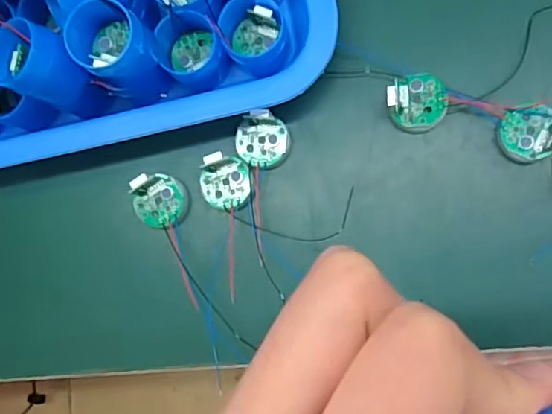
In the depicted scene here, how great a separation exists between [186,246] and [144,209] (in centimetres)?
2.7

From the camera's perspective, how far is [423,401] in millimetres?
92

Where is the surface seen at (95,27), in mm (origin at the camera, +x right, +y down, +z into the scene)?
(-78, -77, 252)

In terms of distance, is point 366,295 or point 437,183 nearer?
point 366,295

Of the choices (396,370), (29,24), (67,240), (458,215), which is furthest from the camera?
(67,240)

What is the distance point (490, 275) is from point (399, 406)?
178mm

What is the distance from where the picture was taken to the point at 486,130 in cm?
26.5

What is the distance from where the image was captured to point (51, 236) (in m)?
0.734

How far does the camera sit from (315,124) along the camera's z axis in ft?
0.910

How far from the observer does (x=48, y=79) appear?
0.245 meters

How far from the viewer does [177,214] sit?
278mm

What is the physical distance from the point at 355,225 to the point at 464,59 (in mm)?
90

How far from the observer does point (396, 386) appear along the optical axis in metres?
0.093

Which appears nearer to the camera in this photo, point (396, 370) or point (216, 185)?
point (396, 370)

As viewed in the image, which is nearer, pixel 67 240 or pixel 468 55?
pixel 468 55

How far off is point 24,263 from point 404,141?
23.35 inches

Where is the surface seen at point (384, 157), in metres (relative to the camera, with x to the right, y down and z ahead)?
(0.050, -0.023, 0.271)

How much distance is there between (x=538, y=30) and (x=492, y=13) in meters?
0.022

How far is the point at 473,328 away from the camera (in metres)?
0.250

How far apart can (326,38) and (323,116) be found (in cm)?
3.9

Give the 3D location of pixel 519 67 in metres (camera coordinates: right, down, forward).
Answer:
(0.109, -0.063, 0.261)

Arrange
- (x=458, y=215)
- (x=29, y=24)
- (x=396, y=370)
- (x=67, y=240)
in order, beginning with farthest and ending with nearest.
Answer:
(x=67, y=240) → (x=458, y=215) → (x=29, y=24) → (x=396, y=370)

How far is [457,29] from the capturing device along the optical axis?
267 millimetres
